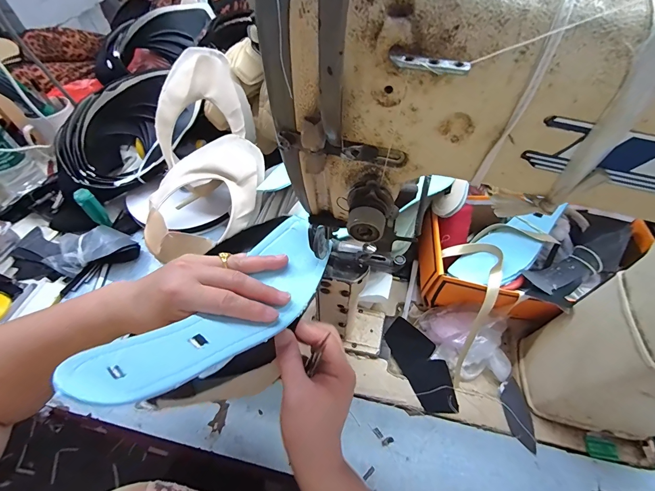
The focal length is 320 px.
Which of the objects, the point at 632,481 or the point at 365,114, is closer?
the point at 365,114

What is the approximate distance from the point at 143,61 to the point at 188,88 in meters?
0.29

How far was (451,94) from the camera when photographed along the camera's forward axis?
0.14 m

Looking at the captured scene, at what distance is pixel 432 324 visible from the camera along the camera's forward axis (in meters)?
0.45

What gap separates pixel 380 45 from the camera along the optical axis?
128 mm

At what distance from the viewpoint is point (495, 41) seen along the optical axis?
0.12 meters

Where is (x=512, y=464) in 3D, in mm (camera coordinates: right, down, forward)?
(210, 250, 368)

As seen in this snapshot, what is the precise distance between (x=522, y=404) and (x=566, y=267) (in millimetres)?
191

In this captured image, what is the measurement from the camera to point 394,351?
454 mm

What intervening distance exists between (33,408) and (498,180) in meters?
0.43

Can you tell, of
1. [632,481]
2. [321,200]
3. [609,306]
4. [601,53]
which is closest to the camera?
[601,53]

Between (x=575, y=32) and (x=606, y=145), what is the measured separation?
0.157 ft

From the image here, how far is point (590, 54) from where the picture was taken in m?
0.12

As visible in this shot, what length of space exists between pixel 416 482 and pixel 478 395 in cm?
13.1

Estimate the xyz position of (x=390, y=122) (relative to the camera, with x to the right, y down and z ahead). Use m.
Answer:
(0.030, -0.059, 0.154)

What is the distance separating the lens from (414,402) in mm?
406

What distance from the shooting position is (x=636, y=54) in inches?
4.46

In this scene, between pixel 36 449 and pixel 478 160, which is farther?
pixel 36 449

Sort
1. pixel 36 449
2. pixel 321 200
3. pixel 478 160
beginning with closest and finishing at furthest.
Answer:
pixel 478 160 → pixel 321 200 → pixel 36 449

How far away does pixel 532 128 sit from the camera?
13.9 cm

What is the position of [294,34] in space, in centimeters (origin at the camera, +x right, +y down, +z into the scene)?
(-1.4, -8.9, 13.6)

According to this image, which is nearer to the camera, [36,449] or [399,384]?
[399,384]

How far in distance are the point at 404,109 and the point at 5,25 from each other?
2127mm
